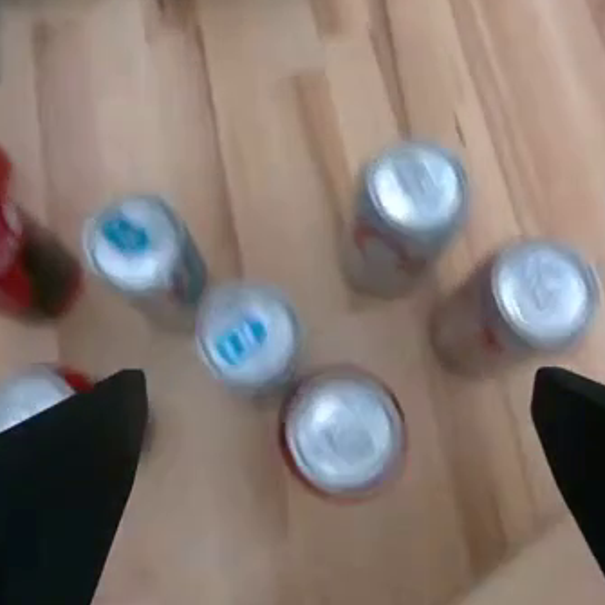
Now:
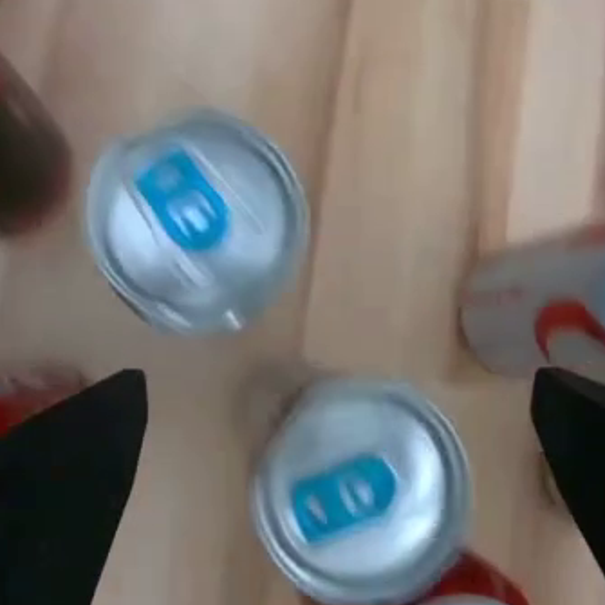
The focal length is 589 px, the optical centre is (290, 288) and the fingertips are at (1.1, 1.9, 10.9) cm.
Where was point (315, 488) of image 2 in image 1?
[226, 338]
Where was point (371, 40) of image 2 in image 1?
[233, 126]
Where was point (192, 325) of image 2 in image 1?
[148, 285]
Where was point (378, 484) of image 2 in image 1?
[255, 329]
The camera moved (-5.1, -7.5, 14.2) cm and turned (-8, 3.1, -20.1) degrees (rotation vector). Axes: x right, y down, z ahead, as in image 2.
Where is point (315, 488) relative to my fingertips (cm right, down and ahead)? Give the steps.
Same point in image 1: (226, 338)
Lens distortion: small
Without the rotation = (226, 338) rotated by (8, -3.1, 20.1) degrees = (195, 226)
Parallax in y = 226 - 488 = -262 px
Pixels from centre = 226 - 288 = -62 px
Depth = (focal length * move down - pixels from centre * move ahead) / parallax = (589 * (-7.5) - (-62) * 14.2) / (-262) = (-4417.5 - (-880.4)) / (-262) = -3537.1 / (-262) = 13.5 cm
Right of the camera = (x - centre x) * depth / focal length = (315 - 290) * 13.5 / 589 = 0.6 cm
Down from the camera = (y - centre y) * depth / focal length = (488 - 288) * 13.5 / 589 = 4.6 cm
Offset = (right, down, depth) - fingertips = (0.6, 4.6, 13.5) - (1.1, 1.9, 10.9) = (-0.5, 2.7, 2.6) cm
Between the fingers? no
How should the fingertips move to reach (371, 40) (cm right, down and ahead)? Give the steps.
Same point in image 1: (233, 126)
Lens distortion: small
Without the rotation = (233, 126) rotated by (8, -3.1, 20.1) degrees = (275, 18)
Parallax in x = 275 - 371 = -96 px
Pixels from centre = 275 - 290 = -15 px
Depth = (focal length * move right - pixels from centre * move ahead) / parallax = (589 * (-5.1) - (-15) * 14.2) / (-96) = (-3003.9 - (-213)) / (-96) = -2790.9 / (-96) = 29.1 cm
Right of the camera = (x - centre x) * depth / focal length = (371 - 290) * 29.1 / 589 = 4.0 cm
Down from the camera = (y - centre y) * depth / focal length = (40 - 288) * 29.1 / 589 = -12.3 cm
Offset = (right, down, depth) - fingertips = (4.0, -12.3, 29.1) - (1.1, 1.9, 10.9) = (2.9, -14.2, 18.2) cm
Between the fingers? no
